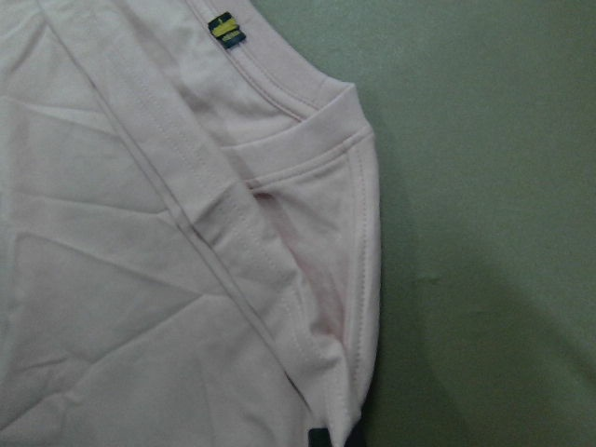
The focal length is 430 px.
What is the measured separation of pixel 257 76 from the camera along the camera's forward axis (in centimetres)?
19.1

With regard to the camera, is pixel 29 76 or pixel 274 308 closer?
pixel 274 308

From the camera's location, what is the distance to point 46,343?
0.622ft

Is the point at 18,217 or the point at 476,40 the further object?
the point at 18,217

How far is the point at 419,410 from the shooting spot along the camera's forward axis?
164 millimetres

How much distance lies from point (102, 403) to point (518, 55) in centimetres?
22.6

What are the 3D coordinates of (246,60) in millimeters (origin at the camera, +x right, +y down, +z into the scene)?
(-24, -73, 193)

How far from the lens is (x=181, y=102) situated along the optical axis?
0.194 metres

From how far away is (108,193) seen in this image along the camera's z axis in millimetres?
195

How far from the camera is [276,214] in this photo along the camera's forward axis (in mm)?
182

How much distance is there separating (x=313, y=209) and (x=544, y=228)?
0.090 m

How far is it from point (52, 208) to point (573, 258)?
0.221 metres

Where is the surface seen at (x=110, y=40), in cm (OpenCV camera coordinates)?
(-9.1, -8.7, 20.6)

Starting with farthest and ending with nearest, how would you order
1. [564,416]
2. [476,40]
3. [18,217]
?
[18,217] > [476,40] > [564,416]

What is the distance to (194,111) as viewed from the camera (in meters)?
0.194

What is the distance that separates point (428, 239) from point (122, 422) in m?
0.148

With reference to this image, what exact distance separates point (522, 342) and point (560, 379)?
0.018m

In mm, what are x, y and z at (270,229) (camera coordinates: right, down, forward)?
(-12, 3, 178)

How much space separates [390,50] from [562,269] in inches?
4.41

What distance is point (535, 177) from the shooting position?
0.554ft

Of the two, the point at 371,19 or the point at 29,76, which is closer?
the point at 371,19

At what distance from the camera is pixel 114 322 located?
18.6 cm

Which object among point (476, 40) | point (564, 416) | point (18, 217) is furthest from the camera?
point (18, 217)
